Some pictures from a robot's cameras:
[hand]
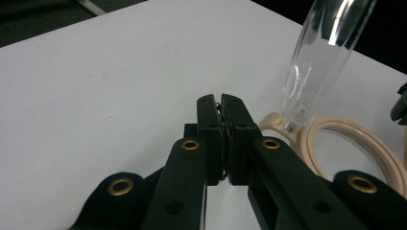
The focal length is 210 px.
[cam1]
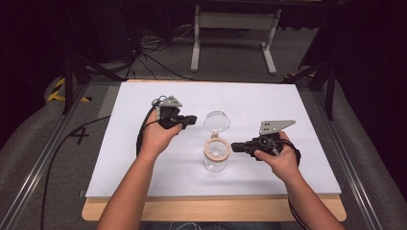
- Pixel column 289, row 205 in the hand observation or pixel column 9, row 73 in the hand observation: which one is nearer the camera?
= pixel column 289, row 205 in the hand observation
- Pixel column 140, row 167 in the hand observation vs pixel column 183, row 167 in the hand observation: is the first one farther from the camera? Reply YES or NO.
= YES
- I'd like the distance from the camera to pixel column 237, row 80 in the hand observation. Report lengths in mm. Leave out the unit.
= 324
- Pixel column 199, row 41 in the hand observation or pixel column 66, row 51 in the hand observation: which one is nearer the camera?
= pixel column 66, row 51 in the hand observation
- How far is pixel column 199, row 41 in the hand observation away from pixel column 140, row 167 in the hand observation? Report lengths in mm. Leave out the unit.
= 250
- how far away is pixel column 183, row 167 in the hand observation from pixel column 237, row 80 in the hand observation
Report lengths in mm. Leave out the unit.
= 275
